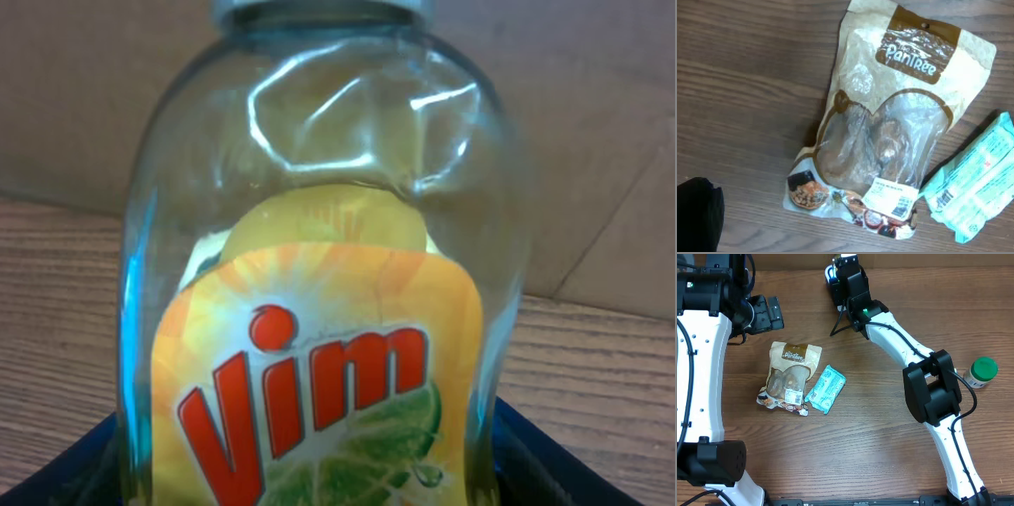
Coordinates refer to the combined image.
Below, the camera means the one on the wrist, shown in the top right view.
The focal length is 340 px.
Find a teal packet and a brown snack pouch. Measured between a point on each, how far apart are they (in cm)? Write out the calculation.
Teal packet: at (982, 177), depth ~ 34.2 cm
Brown snack pouch: at (895, 116), depth ~ 33.3 cm
Gap in the image plane ~ 10.9 cm
Depth gap = 34.2 - 33.3 = 0.9 cm
Distance = sqrt(gap in the image plane**2 + depth gap**2) = sqrt(10.9**2 + 0.9**2) = 10.9 cm
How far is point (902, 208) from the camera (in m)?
0.33
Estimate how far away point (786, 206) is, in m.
0.34
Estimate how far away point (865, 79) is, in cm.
32.4
